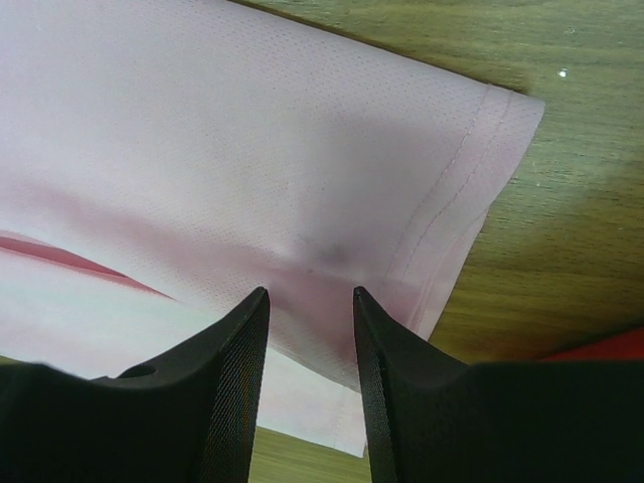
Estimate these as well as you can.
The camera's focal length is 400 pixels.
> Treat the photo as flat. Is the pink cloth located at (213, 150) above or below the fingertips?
above
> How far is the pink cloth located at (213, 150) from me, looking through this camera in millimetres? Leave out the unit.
145
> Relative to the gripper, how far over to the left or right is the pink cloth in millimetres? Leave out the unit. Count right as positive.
-34
